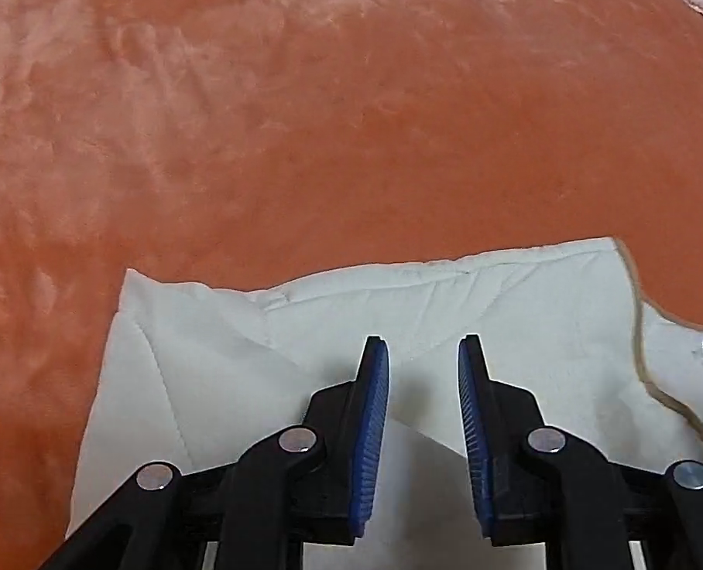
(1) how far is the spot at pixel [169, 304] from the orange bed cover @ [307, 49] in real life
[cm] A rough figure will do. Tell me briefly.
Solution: Looks like 16 cm.
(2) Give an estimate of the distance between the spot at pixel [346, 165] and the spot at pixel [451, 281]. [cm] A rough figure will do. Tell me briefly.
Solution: I get 7 cm.
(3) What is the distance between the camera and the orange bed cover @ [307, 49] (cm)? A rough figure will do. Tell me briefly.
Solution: About 23 cm.
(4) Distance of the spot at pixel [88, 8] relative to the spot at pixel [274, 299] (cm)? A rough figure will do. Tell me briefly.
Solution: Around 19 cm, point to point.
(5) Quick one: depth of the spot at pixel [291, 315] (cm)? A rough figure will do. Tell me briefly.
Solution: Maybe 17 cm.
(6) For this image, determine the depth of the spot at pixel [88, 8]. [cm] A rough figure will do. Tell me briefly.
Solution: 20 cm.
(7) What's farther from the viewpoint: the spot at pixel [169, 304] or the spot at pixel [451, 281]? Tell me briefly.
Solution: The spot at pixel [451, 281] is deeper.
